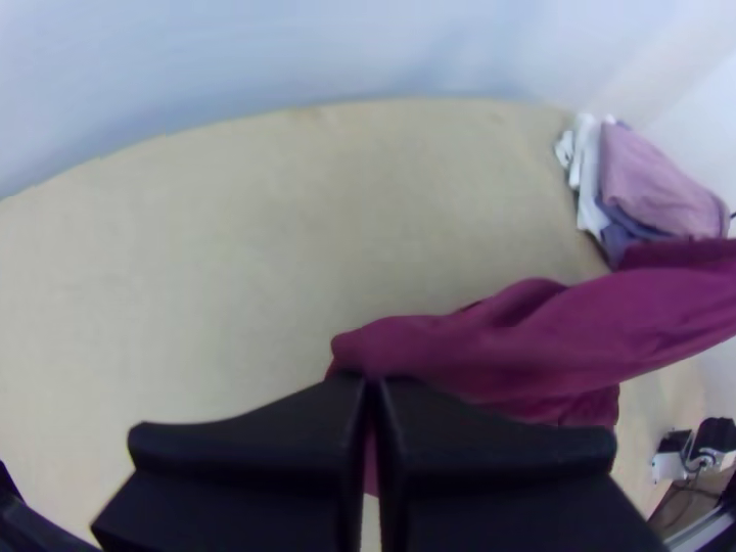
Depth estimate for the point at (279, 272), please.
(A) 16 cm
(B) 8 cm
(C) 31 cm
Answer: C
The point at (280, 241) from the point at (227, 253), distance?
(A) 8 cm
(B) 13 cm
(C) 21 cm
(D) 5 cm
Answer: D
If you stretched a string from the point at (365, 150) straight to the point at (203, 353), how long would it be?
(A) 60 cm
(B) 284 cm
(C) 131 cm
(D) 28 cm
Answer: D
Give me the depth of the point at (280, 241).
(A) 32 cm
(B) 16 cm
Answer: A
